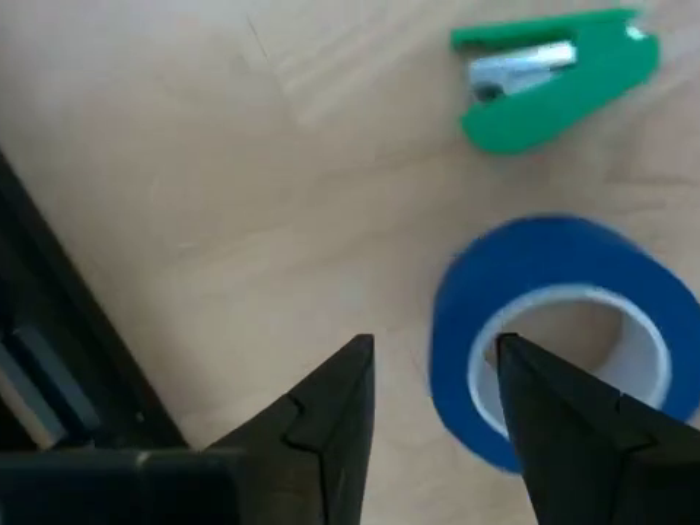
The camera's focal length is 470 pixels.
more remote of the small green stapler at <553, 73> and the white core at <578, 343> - the white core
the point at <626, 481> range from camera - 55 millimeters
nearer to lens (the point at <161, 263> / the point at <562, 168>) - the point at <562, 168>
